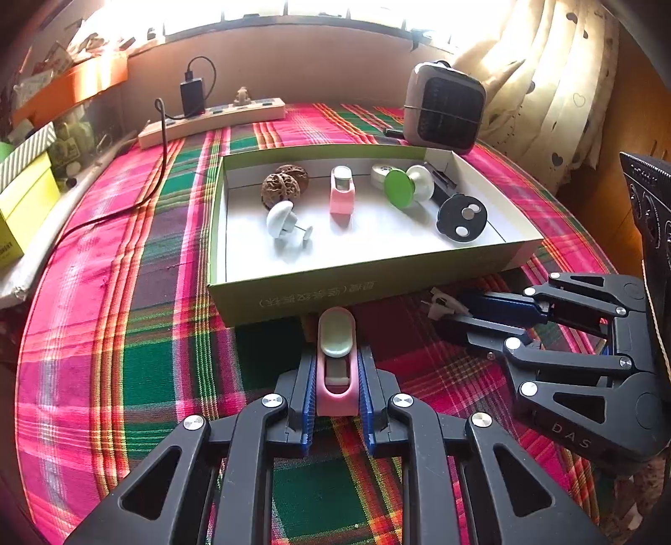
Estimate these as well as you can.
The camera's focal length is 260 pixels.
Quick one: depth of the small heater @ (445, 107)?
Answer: ~0.261 m.
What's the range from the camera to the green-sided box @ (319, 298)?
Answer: ~0.129 m.
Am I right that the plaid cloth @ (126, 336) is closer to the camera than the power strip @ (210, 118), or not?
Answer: Yes.
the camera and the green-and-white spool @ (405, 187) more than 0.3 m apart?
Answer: No.
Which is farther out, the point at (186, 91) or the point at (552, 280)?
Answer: The point at (186, 91).
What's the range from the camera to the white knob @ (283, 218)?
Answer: ~0.155 m.
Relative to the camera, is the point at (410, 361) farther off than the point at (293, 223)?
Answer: No.
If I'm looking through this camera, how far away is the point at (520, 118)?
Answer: ~0.508 m.
